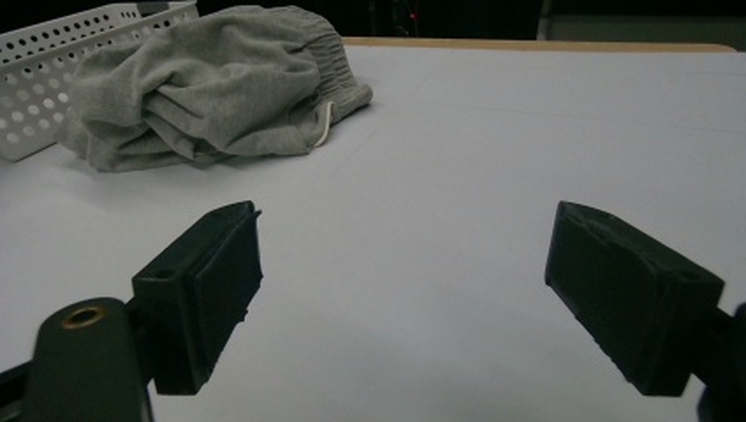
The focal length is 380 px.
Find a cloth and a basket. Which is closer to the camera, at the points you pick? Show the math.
Cloth: pixel (234, 85), depth ≈ 28.4 cm
Basket: pixel (29, 109), depth ≈ 37.3 cm
Depths: 28.4 < 37.3
Closer: cloth
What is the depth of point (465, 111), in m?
0.34
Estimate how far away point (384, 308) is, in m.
0.19
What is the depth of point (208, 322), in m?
0.07
